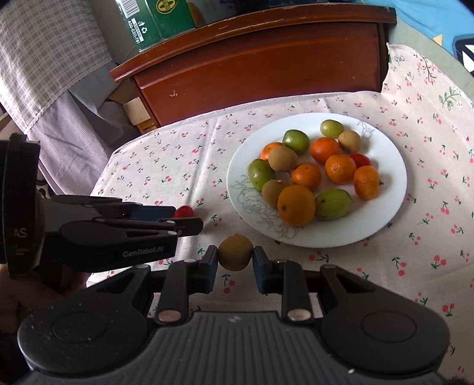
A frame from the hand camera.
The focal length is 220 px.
(1) Someone mistakenly called the smaller of these two the bigger one. Which did they call bigger, the white plate at x=366, y=218 or the kiwi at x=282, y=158?
Solution: the kiwi
(2) If the kiwi tows the red cherry tomato at x=361, y=160 behind it, which way is the pair heading in the image, left or right?
Solution: left
(3) If someone subtracted the length of the kiwi from the length of the white plate at x=366, y=218 and got a positive number, did they make an error?
Solution: no
(4) If a sheet slid horizontally across the camera's lens and covered the red cherry tomato at x=361, y=160 before the kiwi, which side did it come in from, left or right?
Solution: right
